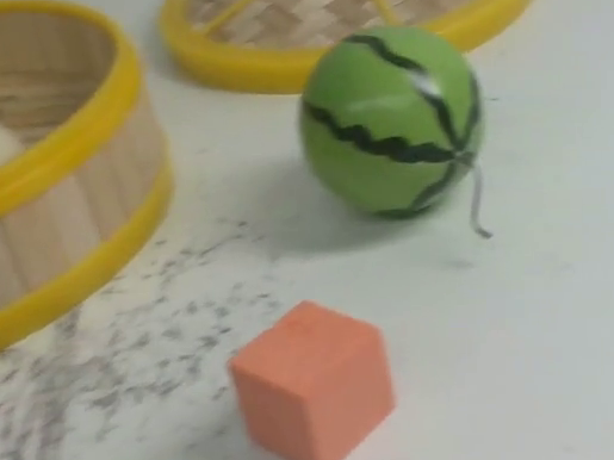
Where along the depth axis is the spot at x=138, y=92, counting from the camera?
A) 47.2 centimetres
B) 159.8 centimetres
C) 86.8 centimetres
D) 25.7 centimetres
A
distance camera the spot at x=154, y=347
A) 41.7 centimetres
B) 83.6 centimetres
A
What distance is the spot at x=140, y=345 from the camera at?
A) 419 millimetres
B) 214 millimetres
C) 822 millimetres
A
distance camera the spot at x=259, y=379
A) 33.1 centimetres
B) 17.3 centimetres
A
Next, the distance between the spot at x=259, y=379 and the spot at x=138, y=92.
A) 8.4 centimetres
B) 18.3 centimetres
B
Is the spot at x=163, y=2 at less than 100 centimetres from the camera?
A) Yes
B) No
A
